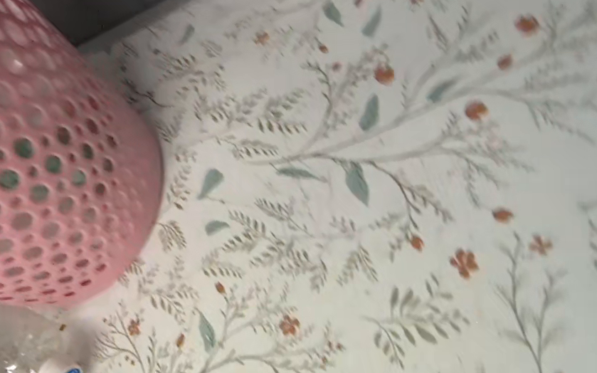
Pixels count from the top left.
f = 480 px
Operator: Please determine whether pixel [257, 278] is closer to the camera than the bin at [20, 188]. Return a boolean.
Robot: False
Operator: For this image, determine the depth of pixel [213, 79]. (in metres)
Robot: 0.461
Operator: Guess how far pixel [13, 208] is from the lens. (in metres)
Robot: 0.277
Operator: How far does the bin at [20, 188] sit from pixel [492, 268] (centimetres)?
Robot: 30.4
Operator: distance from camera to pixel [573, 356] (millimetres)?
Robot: 316
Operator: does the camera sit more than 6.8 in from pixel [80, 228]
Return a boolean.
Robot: True
